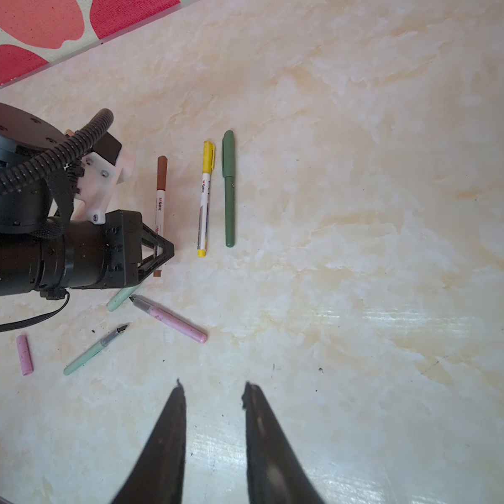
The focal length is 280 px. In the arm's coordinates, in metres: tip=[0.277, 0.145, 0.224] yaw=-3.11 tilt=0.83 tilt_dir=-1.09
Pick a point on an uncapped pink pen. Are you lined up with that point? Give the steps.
Uncapped pink pen: at (171, 321)
Going straight down, the gripper lands at: (303, 345)
Error right in the image ≈ -0.149 m
Error up in the image ≈ 0.024 m
Image right, in the arm's axes = (cos(yaw), sin(yaw)) = (cos(-3.11), sin(-3.11)) = (-1.000, -0.032)
Image up, in the arm's axes = (-sin(yaw), cos(yaw)) = (0.032, -1.000)
Move = error right × image right + error up × image up = -0.149 × (-1.000, -0.032) + 0.024 × (0.032, -1.000) = (0.150, -0.019) m
Goal = tip + move = (0.277, 0.145) + (0.150, -0.019) = (0.427, 0.126) m
Distance to move = √(0.150² + (-0.019)²) = 0.151 m
Lined up (within 0.02 m)? 0.151 ≥ 0.02, so no
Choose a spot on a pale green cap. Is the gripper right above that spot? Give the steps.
Pale green cap: at (119, 299)
Going straight down, the gripper lands at: (303, 345)
Error right in the image ≈ -0.232 m
Error up in the image ≈ 0.051 m
Image right, in the arm's axes = (cos(yaw), sin(yaw)) = (cos(-3.11), sin(-3.11)) = (-1.000, -0.032)
Image up, in the arm's axes = (-sin(yaw), cos(yaw)) = (0.032, -1.000)
Move = error right × image right + error up × image up = -0.232 × (-1.000, -0.032) + 0.051 × (0.032, -1.000) = (0.234, -0.044) m
Goal = tip + move = (0.277, 0.145) + (0.234, -0.044) = (0.511, 0.101) m
Distance to move = √(0.234² + (-0.044)²) = 0.238 m
Lined up (within 0.02 m)? 0.238 ≥ 0.02, so no
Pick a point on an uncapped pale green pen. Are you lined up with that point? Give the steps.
Uncapped pale green pen: at (92, 351)
Going straight down, the gripper lands at: (303, 345)
Error right in the image ≈ -0.276 m
Error up in the image ≈ -0.013 m
Image right, in the arm's axes = (cos(yaw), sin(yaw)) = (cos(-3.11), sin(-3.11)) = (-1.000, -0.032)
Image up, in the arm's axes = (-sin(yaw), cos(yaw)) = (0.032, -1.000)
Move = error right × image right + error up × image up = -0.276 × (-1.000, -0.032) + (-0.013) × (0.032, -1.000) = (0.276, 0.022) m
Goal = tip + move = (0.277, 0.145) + (0.276, 0.022) = (0.553, 0.167) m
Distance to move = √(0.276² + 0.022²) = 0.277 m
Lined up (within 0.02 m)? 0.277 ≥ 0.02, so no
